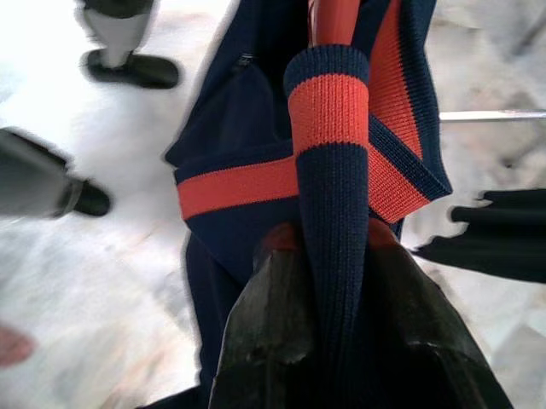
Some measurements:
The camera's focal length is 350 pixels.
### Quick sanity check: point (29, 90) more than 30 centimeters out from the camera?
Yes

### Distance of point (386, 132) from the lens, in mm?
92 millimeters

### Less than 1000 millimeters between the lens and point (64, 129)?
Yes

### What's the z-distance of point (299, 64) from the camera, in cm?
7.2 centimeters

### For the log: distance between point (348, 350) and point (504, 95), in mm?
1169 millimeters

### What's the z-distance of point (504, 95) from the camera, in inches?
38.6 inches

